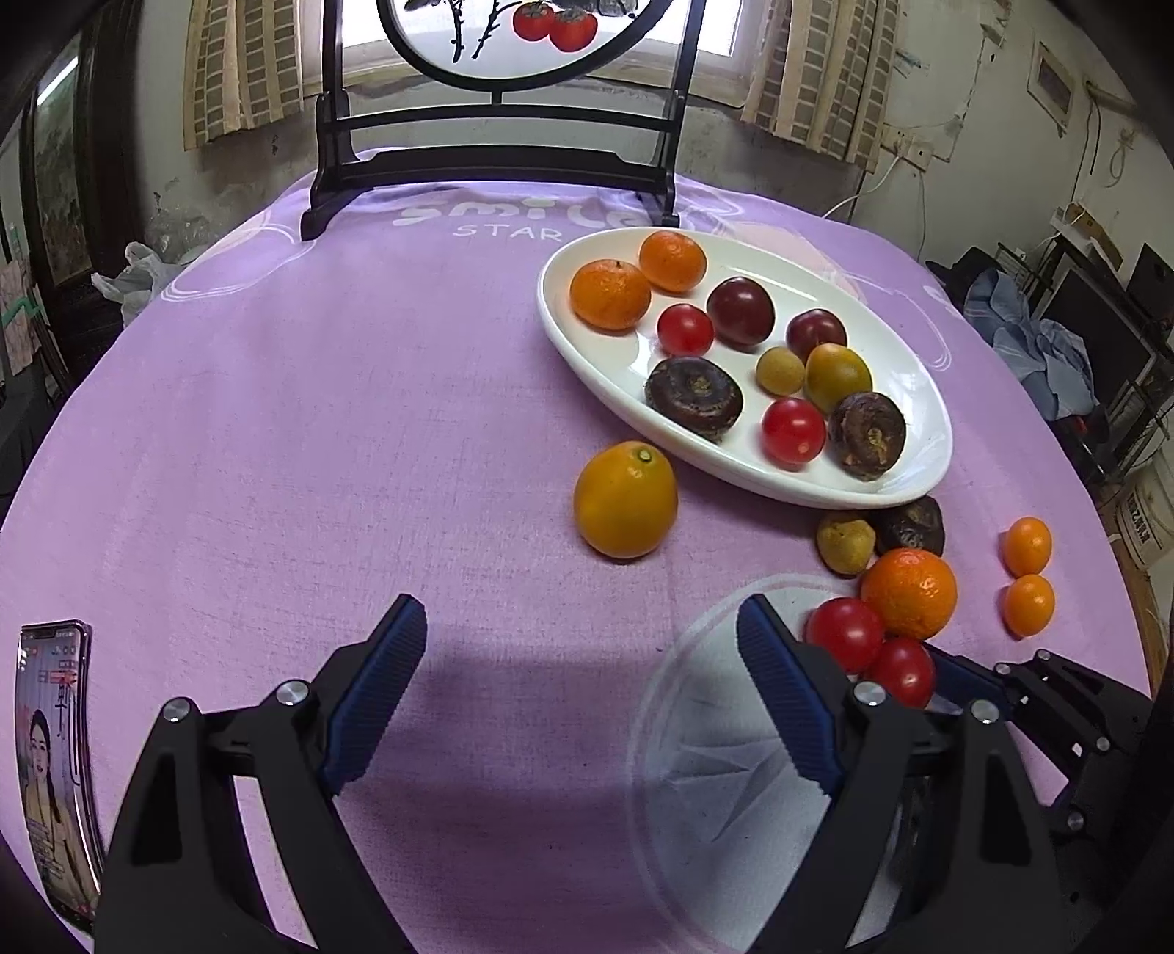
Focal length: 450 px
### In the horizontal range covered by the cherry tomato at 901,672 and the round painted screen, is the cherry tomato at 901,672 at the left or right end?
right

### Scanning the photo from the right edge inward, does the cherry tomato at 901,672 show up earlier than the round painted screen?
yes

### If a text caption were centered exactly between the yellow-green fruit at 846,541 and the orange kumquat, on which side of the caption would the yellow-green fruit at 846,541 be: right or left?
right

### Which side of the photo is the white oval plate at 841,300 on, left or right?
right

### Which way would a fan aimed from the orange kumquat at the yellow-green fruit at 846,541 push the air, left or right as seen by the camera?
right

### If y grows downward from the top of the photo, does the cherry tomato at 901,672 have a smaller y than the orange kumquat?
no

